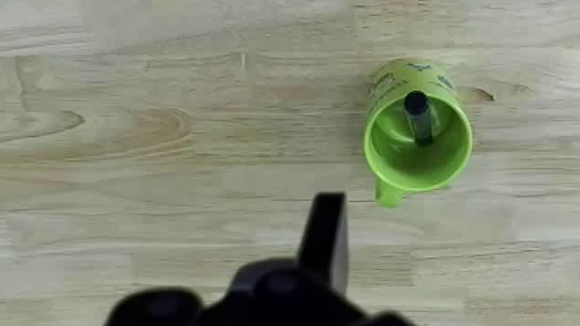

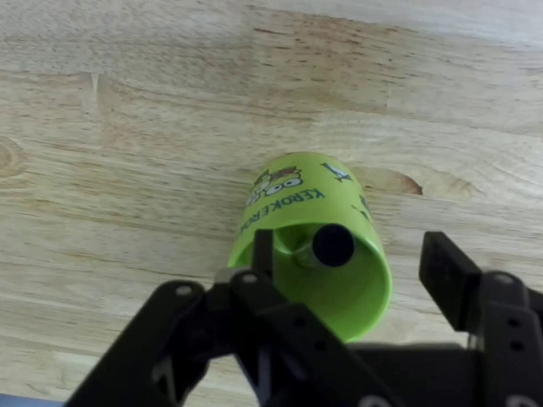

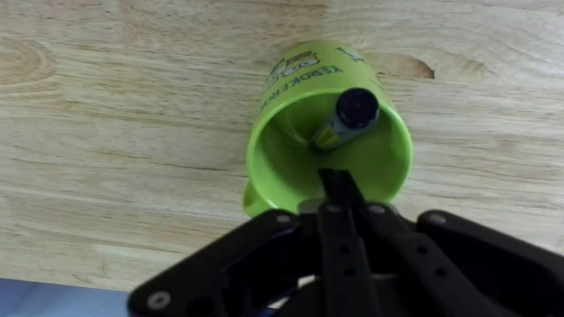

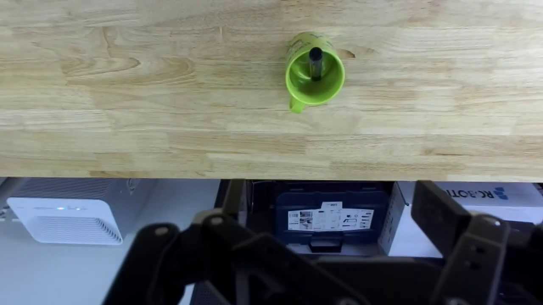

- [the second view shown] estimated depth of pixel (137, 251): 32.2 centimetres
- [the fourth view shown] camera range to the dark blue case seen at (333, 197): 101.6 centimetres
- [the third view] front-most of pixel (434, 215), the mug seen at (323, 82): Pixel (434, 215)
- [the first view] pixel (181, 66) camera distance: 61.3 centimetres
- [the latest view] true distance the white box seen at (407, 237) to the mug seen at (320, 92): 71.8 centimetres
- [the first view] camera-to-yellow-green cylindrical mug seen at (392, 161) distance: 56.0 centimetres
